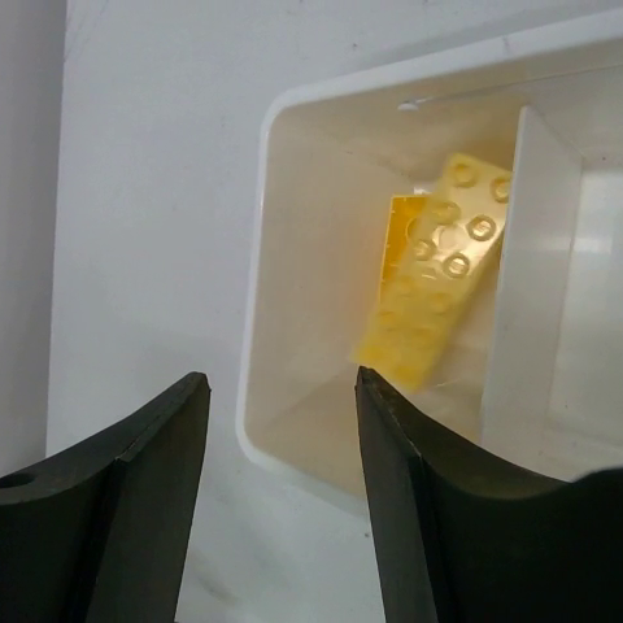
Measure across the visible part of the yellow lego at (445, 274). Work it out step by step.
Actual size ≈ 3.4 cm
Edges: (402, 253), (474, 288)
Apparent size = √((474 - 402)² + (288 - 253)²) = 80 px
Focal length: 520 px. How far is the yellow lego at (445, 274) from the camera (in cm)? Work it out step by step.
Distance from the camera = focal length · actual size / apparent size = 520 · 3.4 / 80 = 22.1 cm
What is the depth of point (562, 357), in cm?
20.2
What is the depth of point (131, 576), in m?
0.081
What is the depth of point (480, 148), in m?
0.198
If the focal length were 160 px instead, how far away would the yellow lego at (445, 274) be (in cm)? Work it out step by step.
Distance from the camera = focal length · actual size / apparent size = 160 · 3.4 / 80 = 6.8 cm
